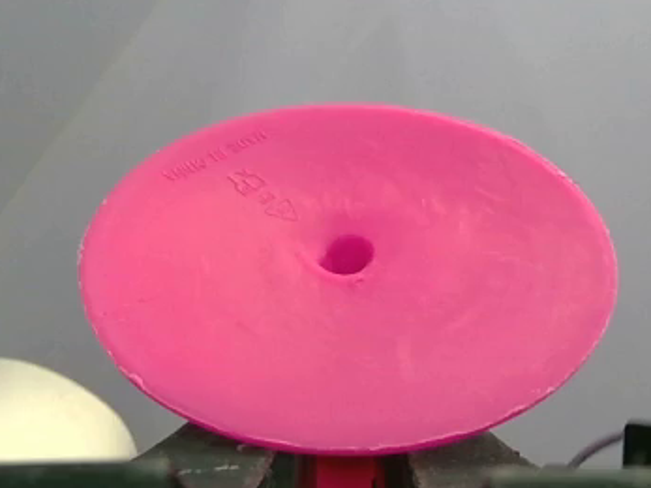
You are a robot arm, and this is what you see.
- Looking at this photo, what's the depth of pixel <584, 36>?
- 66.8cm.
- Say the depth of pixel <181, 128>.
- 82.9cm.
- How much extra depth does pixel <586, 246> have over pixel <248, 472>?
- 2.3cm.
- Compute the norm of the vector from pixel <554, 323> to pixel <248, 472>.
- 4.3cm.
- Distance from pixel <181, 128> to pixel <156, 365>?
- 76.2cm.
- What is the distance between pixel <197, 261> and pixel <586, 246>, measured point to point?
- 5.4cm.
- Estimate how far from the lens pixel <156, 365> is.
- 9.4cm.
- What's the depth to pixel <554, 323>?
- 9.4cm.
